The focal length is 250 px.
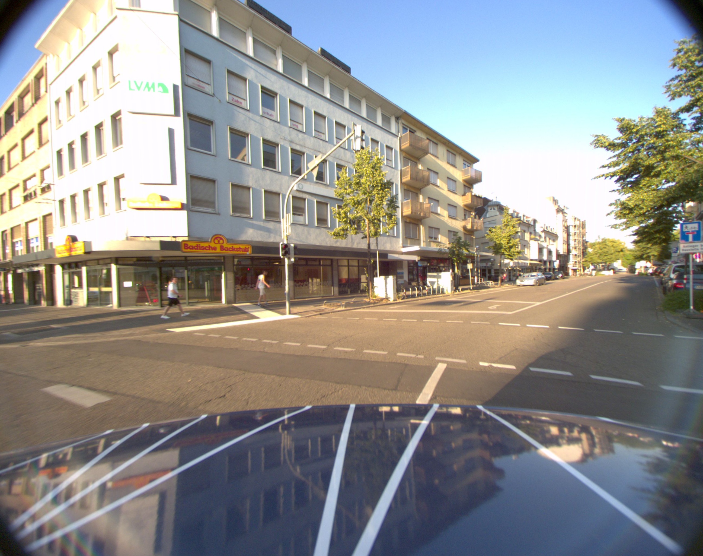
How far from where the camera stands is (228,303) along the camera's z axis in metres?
13.3

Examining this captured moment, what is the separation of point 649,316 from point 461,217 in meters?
23.0

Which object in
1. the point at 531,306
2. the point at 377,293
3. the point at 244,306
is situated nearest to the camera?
the point at 531,306

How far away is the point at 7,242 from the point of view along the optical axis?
71.4 ft

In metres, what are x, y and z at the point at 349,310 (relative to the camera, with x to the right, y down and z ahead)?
(-0.15, 1.46, 12.03)

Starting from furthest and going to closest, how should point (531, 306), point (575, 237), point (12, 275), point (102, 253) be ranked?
point (575, 237) > point (12, 275) > point (531, 306) > point (102, 253)

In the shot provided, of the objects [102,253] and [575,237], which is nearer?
[102,253]

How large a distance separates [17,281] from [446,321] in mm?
33377

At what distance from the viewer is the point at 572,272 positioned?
7394cm

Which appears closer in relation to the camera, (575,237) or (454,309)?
(454,309)

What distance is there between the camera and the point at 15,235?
2045 cm

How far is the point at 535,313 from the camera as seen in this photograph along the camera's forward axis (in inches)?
392

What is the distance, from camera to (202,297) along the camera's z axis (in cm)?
1917

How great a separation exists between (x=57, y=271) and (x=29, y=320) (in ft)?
22.4

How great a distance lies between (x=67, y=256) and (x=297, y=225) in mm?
10557

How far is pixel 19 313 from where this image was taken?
14746 millimetres

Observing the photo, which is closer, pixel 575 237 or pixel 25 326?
pixel 25 326

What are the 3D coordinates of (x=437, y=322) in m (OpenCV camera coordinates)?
(3.03, 1.48, 8.82)

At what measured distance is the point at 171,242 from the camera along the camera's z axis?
1199cm

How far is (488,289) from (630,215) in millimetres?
13859

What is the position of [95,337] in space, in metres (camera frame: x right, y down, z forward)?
(-8.21, 1.80, 7.87)

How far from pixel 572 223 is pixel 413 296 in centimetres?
7862

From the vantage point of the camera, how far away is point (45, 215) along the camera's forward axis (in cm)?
1684
